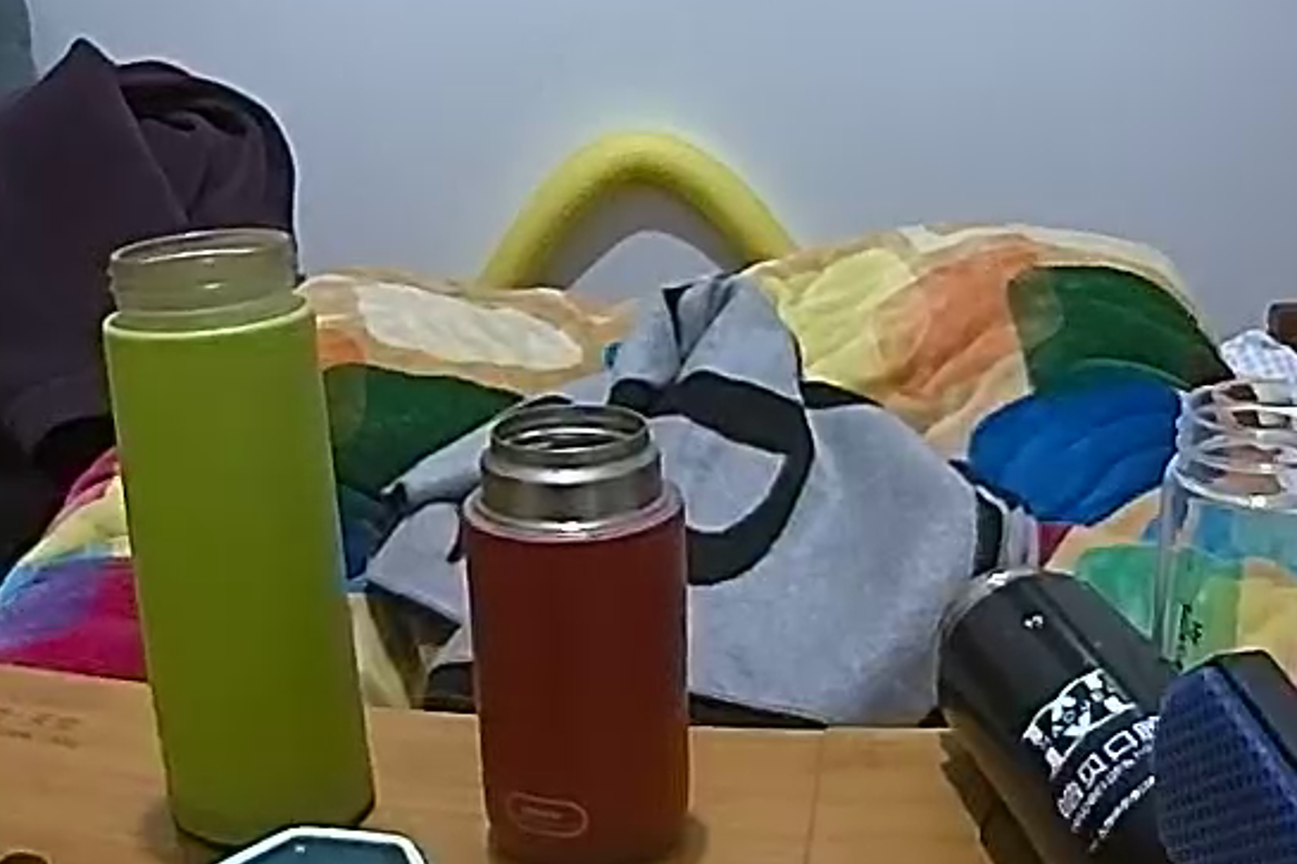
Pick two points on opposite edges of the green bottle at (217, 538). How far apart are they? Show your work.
True size ≈ 6.0 cm
Endpoints: (133, 550), (338, 523)
Apparent size = sqrt((338 - 133)^2 + (550 - 523)^2) = 207 px
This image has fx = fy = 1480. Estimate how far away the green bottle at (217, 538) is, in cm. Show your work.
Depth = focal length * true size / apparent size = 1480 * 6.0 / 207 = 42.9 cm
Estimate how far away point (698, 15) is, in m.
1.881
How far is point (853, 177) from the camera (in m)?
1.891
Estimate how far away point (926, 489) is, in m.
0.676
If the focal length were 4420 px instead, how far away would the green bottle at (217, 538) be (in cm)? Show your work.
Depth = focal length * true size / apparent size = 4420 * 6.0 / 207 = 128.1 cm
